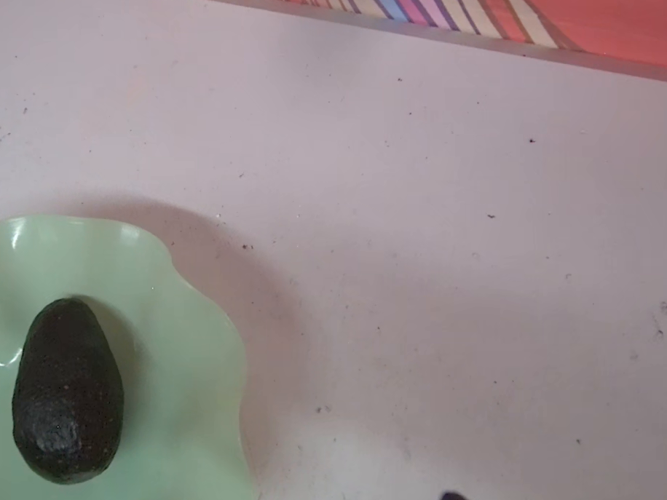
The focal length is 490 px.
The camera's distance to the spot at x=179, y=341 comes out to 0.258 m.
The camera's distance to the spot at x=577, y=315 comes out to 0.344 m.
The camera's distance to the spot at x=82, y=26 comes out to 0.415 m.
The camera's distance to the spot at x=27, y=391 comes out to 0.218 m.
